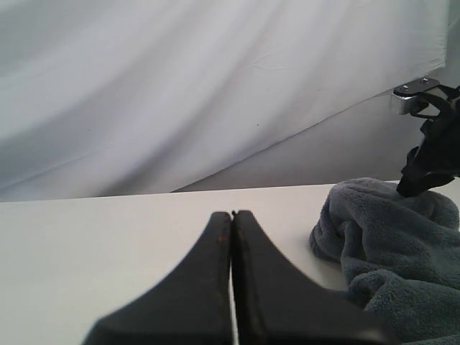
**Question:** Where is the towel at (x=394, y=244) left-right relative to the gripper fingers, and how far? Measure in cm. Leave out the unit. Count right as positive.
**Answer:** 14.1

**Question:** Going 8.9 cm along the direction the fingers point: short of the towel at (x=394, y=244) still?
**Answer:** Yes.

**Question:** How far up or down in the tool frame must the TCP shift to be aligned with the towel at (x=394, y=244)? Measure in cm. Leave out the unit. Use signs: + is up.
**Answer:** -10.6

